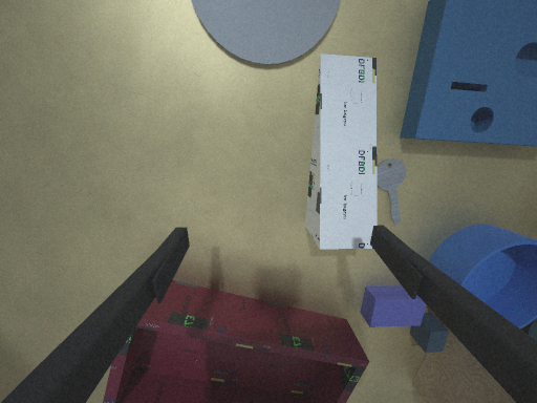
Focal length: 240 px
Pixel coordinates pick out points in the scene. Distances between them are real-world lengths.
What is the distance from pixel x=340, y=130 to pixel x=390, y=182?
66 millimeters
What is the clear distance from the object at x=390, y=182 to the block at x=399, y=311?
63 millimeters
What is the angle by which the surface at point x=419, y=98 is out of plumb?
1°
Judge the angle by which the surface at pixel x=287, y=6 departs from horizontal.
0°
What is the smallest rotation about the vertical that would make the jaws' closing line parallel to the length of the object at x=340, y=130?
88°
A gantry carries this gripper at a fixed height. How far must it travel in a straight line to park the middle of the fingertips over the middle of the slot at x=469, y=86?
159 millimeters
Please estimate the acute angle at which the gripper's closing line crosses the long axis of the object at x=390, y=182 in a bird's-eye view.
64°
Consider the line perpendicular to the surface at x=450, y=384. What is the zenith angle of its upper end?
90°
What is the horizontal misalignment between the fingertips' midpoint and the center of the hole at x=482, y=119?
164 millimeters
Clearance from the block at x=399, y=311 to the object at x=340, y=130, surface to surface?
66 millimeters
